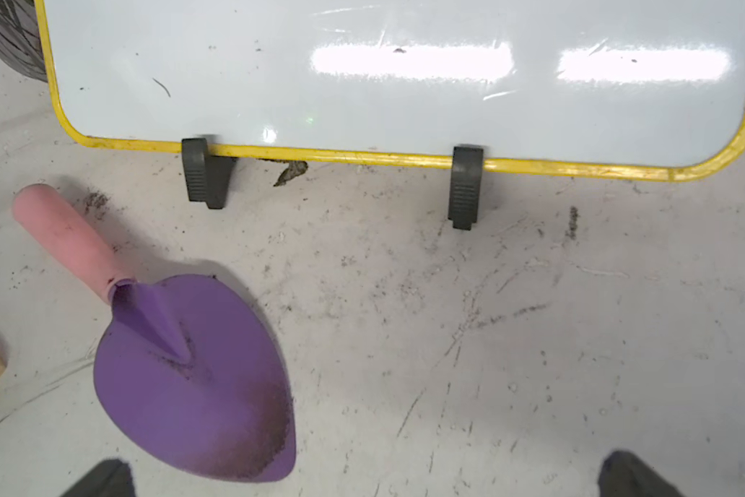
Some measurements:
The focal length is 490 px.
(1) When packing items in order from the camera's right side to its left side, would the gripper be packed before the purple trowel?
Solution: yes
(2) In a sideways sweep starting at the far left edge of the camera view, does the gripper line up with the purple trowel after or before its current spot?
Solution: before
